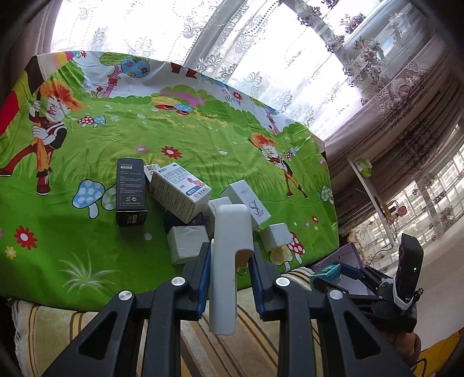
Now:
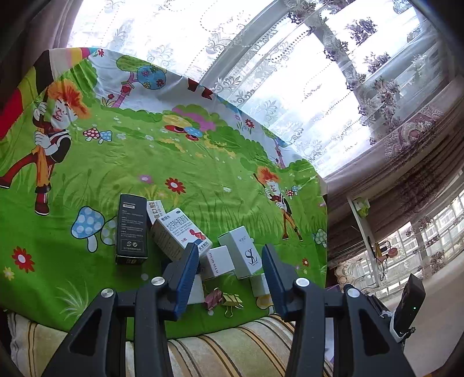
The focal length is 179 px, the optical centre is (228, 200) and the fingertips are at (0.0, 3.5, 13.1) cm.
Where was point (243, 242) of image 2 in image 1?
[245, 194]
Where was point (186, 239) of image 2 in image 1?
[184, 186]
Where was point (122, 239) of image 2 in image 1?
[122, 196]
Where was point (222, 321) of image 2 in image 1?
[238, 280]
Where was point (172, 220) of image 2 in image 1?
[169, 171]
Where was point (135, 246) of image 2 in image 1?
[134, 201]
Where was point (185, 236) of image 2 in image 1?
[183, 183]
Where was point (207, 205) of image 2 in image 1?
[205, 167]
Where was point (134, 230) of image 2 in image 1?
[133, 186]
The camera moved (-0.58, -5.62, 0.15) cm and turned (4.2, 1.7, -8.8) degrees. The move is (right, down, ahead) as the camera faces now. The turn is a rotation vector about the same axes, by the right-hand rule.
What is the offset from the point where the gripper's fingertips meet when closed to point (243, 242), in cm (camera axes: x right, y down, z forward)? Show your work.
Match in image 1: (245, 194)
Lens distortion: small
Corrected for the turn = (245, 194) rotated by (-4.2, -1.7, 8.8) degrees = (239, 209)
Disparity in y = 209 - 242 = -33 px
Pixels from centre = 209 - 200 = 9 px
Depth = (focal length * move down - pixels from centre * move ahead) / disparity = (179 * (-5.62) - 9 * 0.15) / (-33) = (-1005.98 - 1.35) / (-33) = -1007.33 / (-33) = 30.5 cm
Right of the camera = (x - centre x) * depth / focal length = (243 - 228) * 30.5 / 179 = 2.6 cm
Down from the camera = (y - centre y) * depth / focal length = (242 - 200) * 30.5 / 179 = 7.2 cm
From the fingertips = (right, down, depth) - fingertips = (2.6, 7.2, 30.5) - (0.0, 3.5, 13.1) = (2.6, 3.7, 17.4) cm
Between the fingers? no
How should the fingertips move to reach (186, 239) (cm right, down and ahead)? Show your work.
Match in image 1: (184, 186)
Lens distortion: small
Corrected for the turn = (184, 186) rotated by (-4.2, -1.7, 8.8) degrees = (180, 192)
Disparity in y = 192 - 239 = -47 px
Pixels from centre = 192 - 200 = -8 px
Depth = (focal length * move down - pixels from centre * move ahead) / disparity = (179 * (-5.62) - (-8) * 0.15) / (-47) = (-1005.98 - (-1.2)) / (-47) = -1004.78 / (-47) = 21.4 cm
Right of the camera ≈ -5.2 cm
Down from the camera ≈ 4.8 cm
From the fingertips = (right, down, depth) - fingertips = (-5.2, 4.8, 21.4) - (0.0, 3.5, 13.1) = (-5.2, 1.3, 8.3) cm
Between the fingers? no
